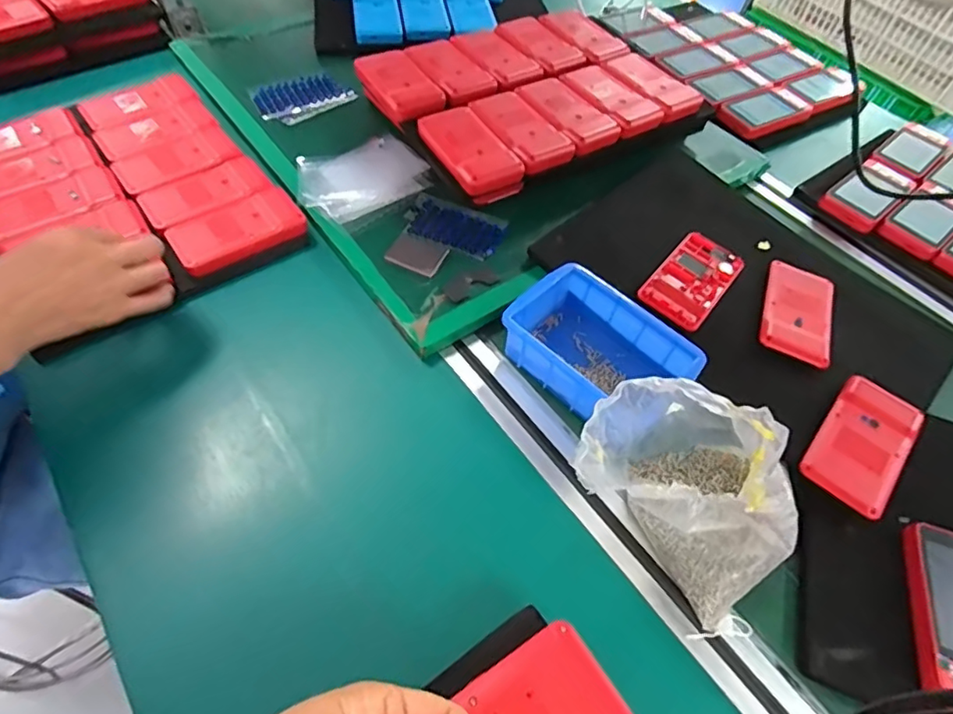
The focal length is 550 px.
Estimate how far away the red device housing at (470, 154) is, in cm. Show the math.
Edge pixels: (439, 112), (504, 189)
True size ≈ 10.1 cm
Size in the image = √((504 − 439)² + (189 − 112)²) = 101 px
Depth = focal length × true size / size in the image = 550 × 10.1 / 101 = 55.0 cm
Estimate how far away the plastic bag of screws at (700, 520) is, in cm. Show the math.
Edge pixels: (619, 383), (775, 569)
True size ≈ 16.3 cm
Size in the image = √((775 − 619)² + (569 − 383)²) = 243 px
Depth = focal length × true size / size in the image = 550 × 16.3 / 243 = 36.9 cm
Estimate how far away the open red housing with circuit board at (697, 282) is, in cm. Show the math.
Edge pixels: (718, 244), (664, 317)
True size ≈ 8.8 cm
Size in the image = √((718 − 664)² + (317 − 244)²) = 91 px
Depth = focal length × true size / size in the image = 550 × 8.8 / 91 = 53.2 cm
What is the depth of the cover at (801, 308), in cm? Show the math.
Edge pixels: (772, 261), (825, 369)
True size ≈ 11.3 cm
Size in the image = √((825 − 772)² + (369 − 261)²) = 120 px
Depth = focal length × true size / size in the image = 550 × 11.3 / 120 = 51.8 cm
